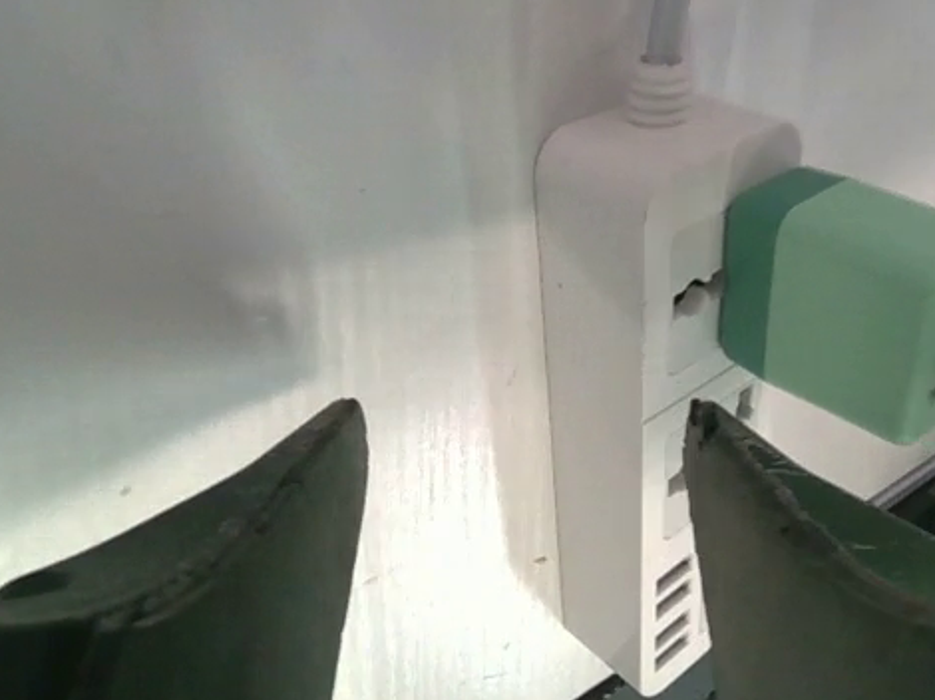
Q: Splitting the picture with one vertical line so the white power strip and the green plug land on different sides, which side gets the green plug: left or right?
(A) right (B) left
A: (A)
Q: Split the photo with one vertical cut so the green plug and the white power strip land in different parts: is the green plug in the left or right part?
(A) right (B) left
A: (A)
